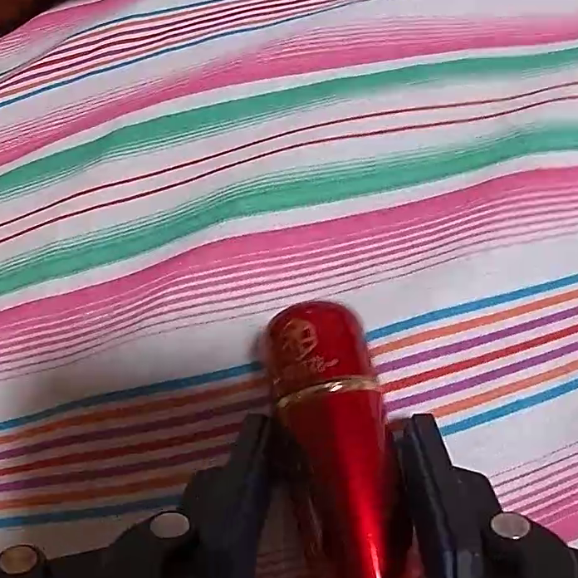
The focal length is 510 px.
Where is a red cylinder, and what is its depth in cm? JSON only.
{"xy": [350, 512], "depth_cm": 9.4}
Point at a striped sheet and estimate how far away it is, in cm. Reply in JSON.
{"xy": [521, 130], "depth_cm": 17.0}
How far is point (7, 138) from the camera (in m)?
0.179
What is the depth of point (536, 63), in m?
0.187
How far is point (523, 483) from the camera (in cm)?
11.8
